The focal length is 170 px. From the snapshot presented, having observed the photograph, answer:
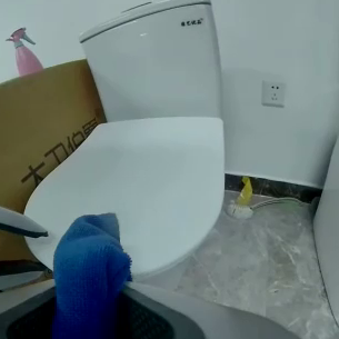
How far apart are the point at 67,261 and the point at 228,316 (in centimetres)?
7.8

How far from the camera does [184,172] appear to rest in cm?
29.9

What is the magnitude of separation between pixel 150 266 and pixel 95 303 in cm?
11.8

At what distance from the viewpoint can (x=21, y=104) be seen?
0.891 ft

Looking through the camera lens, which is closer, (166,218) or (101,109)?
(166,218)

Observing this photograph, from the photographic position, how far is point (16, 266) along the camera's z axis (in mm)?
117

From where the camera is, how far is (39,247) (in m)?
0.171

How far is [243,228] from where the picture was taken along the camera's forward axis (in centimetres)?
71.0

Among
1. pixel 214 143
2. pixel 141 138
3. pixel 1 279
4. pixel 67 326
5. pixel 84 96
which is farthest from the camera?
pixel 84 96

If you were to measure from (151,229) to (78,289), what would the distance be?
0.508ft

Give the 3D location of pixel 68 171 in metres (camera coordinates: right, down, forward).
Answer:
(-0.222, -0.001, 0.334)

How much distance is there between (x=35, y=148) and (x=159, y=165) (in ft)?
0.962

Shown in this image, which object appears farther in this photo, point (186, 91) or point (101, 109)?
point (101, 109)

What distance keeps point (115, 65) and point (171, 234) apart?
465 millimetres

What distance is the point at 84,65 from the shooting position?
0.473m

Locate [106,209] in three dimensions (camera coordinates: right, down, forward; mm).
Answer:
(-94, 61, 241)

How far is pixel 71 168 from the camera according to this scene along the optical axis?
0.346 m

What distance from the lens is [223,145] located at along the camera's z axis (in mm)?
357

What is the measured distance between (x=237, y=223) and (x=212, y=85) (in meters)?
0.542

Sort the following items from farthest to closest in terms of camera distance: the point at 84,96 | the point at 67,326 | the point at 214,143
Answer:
the point at 84,96 → the point at 214,143 → the point at 67,326

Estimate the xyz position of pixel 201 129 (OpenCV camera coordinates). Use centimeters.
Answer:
(7.3, -8.9, 40.5)

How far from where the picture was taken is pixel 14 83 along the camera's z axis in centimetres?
24.6

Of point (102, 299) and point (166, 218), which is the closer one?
point (102, 299)
